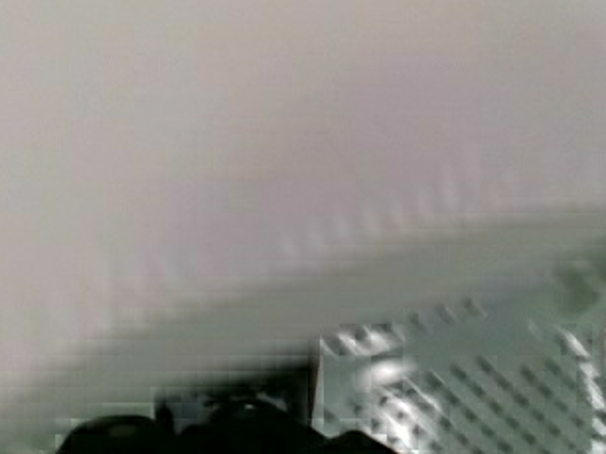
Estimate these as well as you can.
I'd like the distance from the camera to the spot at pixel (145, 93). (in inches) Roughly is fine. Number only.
7
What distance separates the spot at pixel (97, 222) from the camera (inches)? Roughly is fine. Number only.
8
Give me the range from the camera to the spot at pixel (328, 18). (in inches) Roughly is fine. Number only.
7
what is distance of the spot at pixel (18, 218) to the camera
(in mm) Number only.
194
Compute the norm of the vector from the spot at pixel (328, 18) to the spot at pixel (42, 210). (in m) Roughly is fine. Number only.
0.11
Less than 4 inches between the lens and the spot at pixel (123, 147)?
Nope
